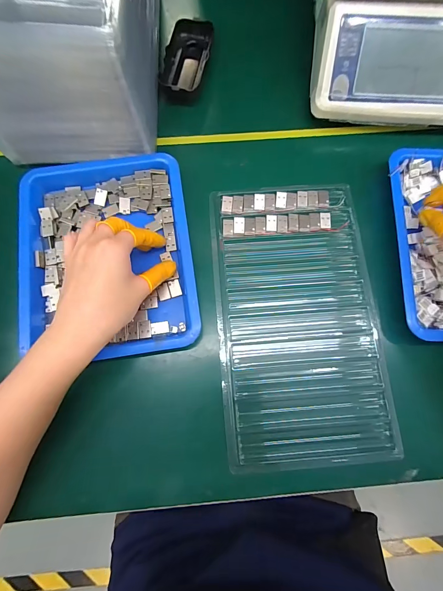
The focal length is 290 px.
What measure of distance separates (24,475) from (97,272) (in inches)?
7.77

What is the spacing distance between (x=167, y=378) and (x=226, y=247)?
0.152 meters

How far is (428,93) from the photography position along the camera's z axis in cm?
33.1

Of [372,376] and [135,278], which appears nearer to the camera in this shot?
[135,278]

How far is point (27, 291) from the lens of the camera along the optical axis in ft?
0.960

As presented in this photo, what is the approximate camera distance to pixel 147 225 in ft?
1.065

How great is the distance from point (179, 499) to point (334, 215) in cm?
33.4

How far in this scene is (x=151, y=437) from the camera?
11.58 inches

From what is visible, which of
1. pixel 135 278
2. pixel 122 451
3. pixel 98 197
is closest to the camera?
pixel 135 278

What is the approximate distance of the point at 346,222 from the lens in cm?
33.1

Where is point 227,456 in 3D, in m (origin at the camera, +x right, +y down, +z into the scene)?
(0.006, 0.155, 0.283)

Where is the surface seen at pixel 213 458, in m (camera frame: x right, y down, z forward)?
(-0.008, 0.158, 0.286)

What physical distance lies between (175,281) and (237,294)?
6.8cm

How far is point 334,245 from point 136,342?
23.8 centimetres

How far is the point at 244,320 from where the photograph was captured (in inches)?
12.30

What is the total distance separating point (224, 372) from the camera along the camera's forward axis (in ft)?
0.981

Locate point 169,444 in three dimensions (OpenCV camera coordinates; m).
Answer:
(-0.052, 0.148, 0.293)

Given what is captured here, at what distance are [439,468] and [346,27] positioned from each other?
0.451 m

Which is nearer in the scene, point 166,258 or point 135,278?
point 135,278

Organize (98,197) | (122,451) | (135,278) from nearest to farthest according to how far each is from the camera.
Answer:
(135,278) < (122,451) < (98,197)

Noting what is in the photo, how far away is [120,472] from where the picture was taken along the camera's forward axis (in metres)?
0.284

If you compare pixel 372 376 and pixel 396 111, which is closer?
pixel 372 376

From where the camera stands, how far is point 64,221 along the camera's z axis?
322 mm
